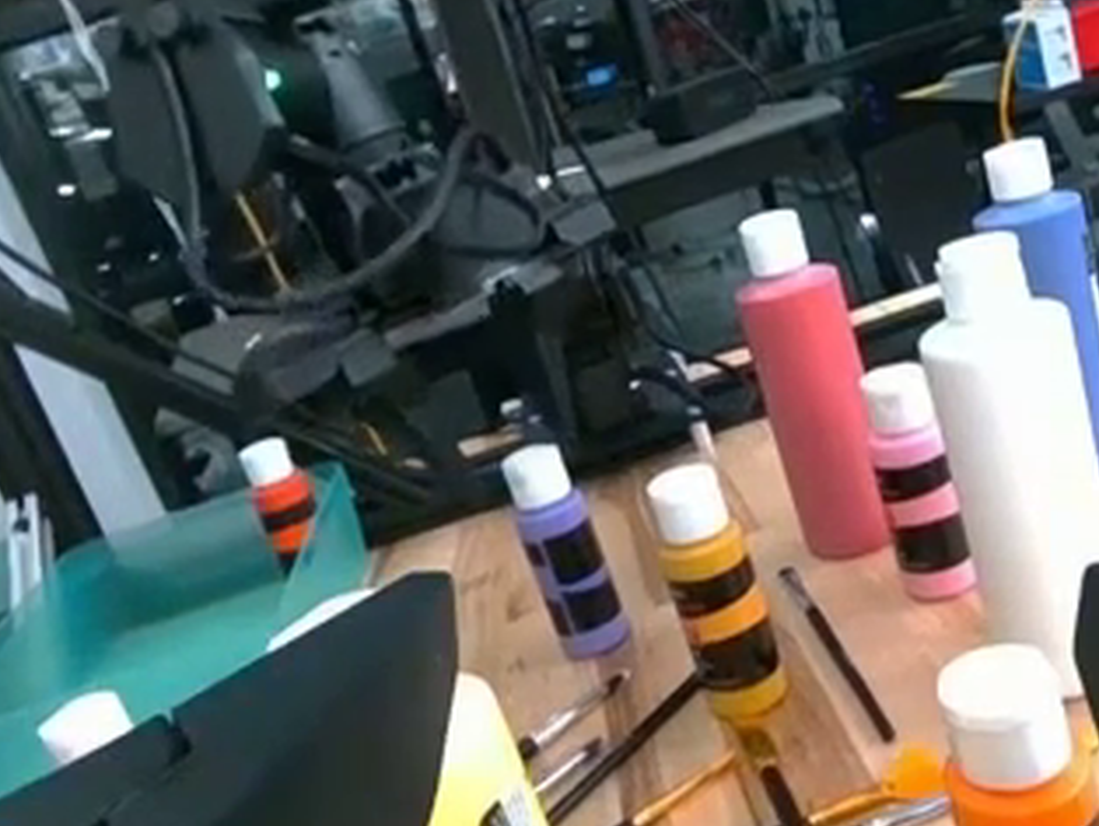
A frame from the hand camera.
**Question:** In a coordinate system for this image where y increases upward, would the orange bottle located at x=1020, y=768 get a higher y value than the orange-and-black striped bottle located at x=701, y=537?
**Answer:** no

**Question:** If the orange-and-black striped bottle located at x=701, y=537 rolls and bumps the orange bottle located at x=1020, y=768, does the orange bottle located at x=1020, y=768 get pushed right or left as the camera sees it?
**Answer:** right

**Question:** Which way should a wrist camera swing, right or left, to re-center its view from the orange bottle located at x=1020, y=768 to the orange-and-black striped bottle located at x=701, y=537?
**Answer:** left

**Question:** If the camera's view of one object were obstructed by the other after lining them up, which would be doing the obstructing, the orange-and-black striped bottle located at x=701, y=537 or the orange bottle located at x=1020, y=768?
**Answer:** the orange bottle

